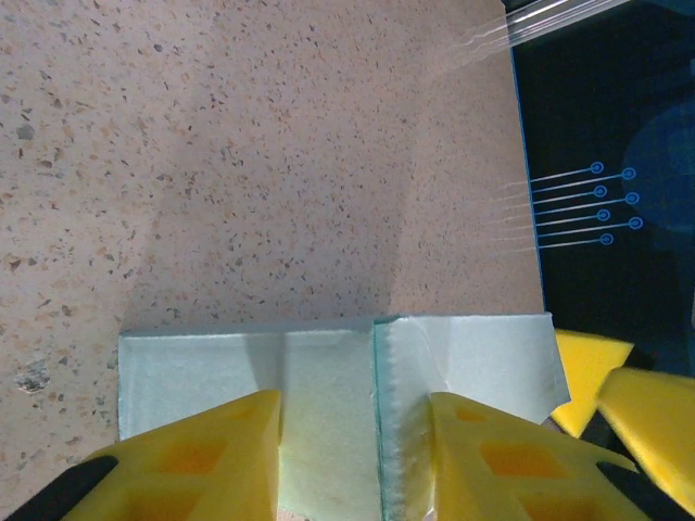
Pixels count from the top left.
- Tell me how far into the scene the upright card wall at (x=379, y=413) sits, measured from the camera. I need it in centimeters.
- Approximately 8.0 centimeters.
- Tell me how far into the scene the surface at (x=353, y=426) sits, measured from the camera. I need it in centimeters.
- Approximately 8.3 centimeters.
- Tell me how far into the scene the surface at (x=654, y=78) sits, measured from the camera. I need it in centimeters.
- Approximately 59.3 centimeters.
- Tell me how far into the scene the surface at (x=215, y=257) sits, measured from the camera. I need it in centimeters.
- Approximately 17.4 centimeters.
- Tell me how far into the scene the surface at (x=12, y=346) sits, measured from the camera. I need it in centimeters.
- Approximately 11.6 centimeters.
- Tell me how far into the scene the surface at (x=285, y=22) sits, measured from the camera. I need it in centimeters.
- Approximately 22.6 centimeters.
